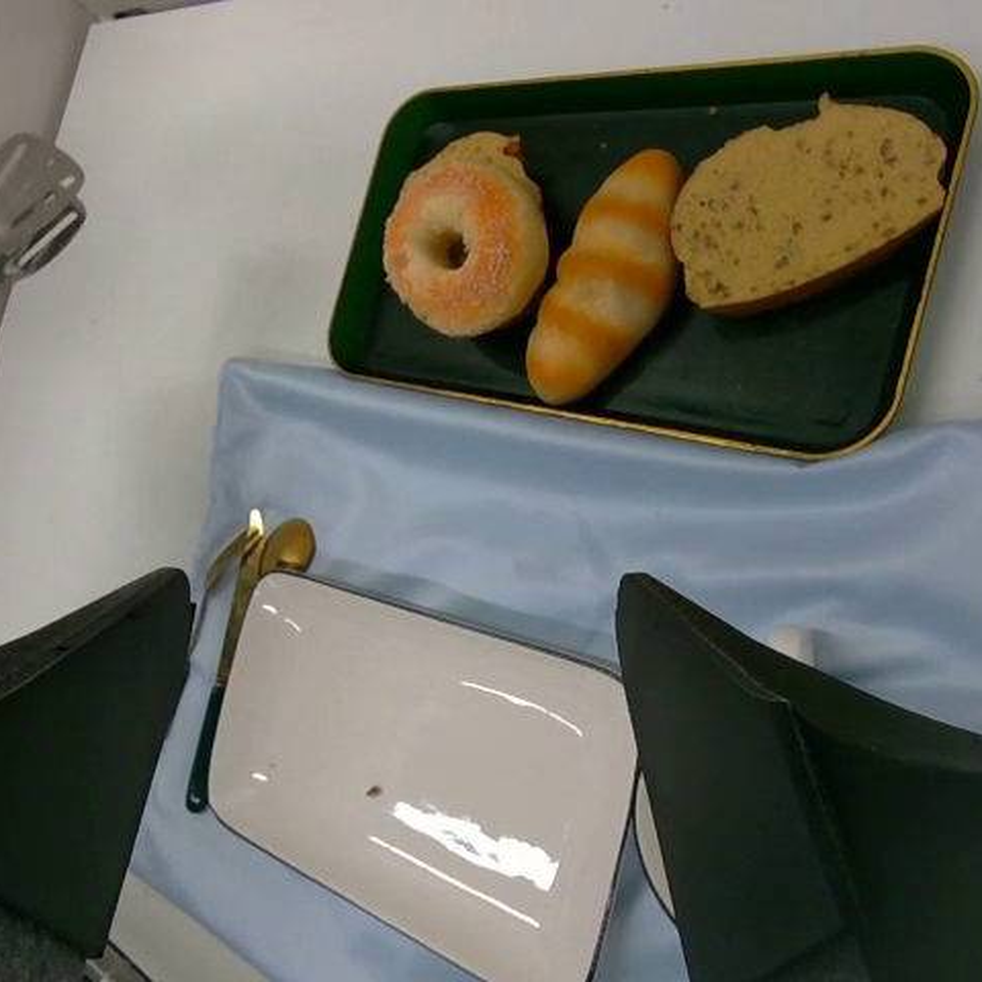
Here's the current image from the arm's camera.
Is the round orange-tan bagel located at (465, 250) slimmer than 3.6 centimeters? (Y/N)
N.

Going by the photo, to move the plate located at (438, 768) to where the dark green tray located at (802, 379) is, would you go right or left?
Right.

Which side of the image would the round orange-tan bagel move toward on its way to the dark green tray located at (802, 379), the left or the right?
Right.

